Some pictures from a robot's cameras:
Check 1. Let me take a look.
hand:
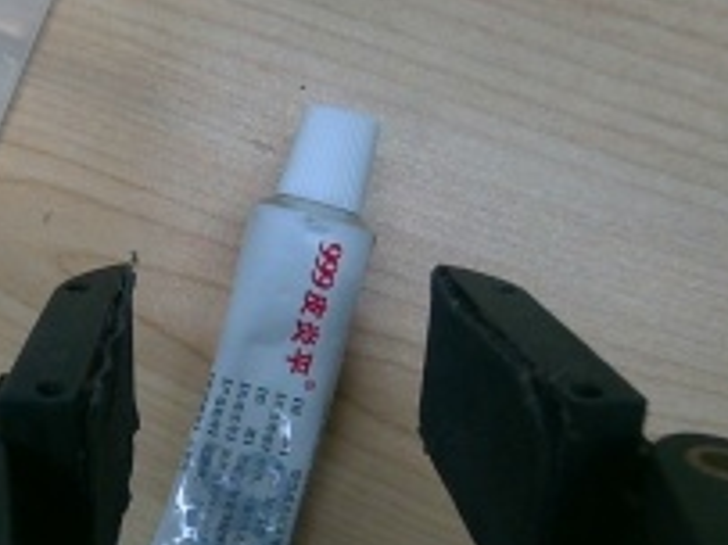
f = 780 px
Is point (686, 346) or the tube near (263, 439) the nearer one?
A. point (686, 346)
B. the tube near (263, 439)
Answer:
B.
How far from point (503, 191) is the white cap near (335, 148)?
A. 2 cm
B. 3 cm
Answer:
B.
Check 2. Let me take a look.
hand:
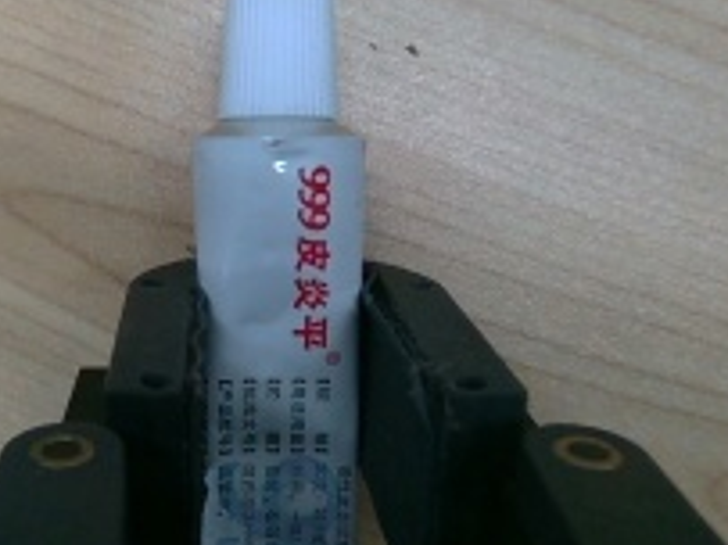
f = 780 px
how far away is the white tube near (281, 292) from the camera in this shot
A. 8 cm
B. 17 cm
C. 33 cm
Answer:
A.
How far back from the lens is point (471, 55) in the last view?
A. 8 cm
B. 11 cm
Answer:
B.
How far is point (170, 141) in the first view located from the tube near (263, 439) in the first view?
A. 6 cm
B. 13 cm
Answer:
A.
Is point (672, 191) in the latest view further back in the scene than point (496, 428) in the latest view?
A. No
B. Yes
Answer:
B.
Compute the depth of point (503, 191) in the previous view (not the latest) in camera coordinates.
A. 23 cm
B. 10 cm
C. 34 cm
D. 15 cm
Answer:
D.
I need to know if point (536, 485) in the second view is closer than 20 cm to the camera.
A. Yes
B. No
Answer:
A.
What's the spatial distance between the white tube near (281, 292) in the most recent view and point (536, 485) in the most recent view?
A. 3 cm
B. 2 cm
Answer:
A.
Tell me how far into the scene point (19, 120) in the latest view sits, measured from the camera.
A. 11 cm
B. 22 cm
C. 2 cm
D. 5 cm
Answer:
A.
